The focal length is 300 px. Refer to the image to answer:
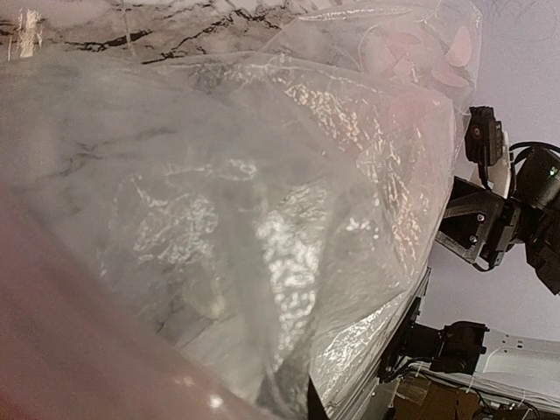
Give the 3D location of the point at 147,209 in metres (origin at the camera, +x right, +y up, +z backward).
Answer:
(-0.039, 0.002, -0.077)

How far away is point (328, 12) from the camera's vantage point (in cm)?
12.9

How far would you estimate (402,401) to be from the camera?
725 millimetres

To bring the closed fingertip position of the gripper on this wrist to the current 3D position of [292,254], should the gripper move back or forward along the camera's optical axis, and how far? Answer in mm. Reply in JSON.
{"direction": "forward", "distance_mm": 37}

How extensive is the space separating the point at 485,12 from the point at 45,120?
697 mm

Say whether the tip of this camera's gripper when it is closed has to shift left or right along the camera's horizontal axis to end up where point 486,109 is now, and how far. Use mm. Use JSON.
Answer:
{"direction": "right", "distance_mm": 182}

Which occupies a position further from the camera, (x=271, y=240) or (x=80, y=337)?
(x=271, y=240)

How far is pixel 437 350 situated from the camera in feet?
1.33

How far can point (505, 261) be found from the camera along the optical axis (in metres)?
0.52

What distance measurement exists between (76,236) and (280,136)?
0.08m

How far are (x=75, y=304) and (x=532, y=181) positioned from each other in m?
0.37

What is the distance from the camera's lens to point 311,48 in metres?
0.12

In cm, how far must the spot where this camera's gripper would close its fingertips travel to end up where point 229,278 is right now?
4.0

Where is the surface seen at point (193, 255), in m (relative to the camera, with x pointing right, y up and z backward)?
(-0.030, -0.013, -0.094)

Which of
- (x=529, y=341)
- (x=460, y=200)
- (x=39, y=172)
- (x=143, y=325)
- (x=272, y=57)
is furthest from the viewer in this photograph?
(x=529, y=341)

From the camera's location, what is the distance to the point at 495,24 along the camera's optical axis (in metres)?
0.40

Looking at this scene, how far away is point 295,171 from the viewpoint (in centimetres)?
12.5

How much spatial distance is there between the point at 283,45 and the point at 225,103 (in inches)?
1.65

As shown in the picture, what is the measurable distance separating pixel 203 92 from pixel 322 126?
0.07m

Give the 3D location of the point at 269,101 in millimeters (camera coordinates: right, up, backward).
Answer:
(-6, 44, -108)

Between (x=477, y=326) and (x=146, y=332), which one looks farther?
(x=477, y=326)

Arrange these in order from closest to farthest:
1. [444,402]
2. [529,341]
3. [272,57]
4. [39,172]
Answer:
[39,172] → [272,57] → [529,341] → [444,402]

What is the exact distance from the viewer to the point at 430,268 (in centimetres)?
62.4

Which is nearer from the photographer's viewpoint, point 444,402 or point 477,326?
point 477,326

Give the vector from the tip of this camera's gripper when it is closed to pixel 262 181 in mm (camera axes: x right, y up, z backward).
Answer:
(-10, 66, -19)

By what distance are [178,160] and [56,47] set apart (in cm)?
4.8

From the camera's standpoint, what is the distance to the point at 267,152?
11.2 centimetres
